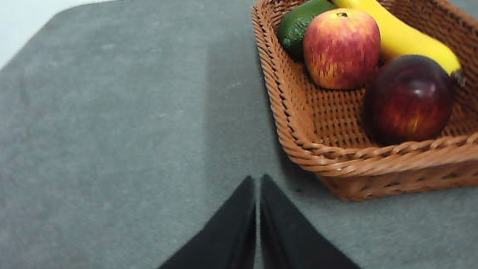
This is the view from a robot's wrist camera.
* **gripper tip distance to the red-yellow apple:** 0.221 m.
* **shift to point the fingers at the banana:** 0.125 m to the right; 0.010 m up.
* **jaw alignment to the green fruit:** 0.042 m to the right; 0.004 m up.
* **hand lateral shift for the brown wicker basket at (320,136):** 0.049 m to the right.
* **gripper lateral delta to the plum:** 0.099 m to the right.
* **forward fingertip travel left to the brown wicker basket:** 0.169 m.
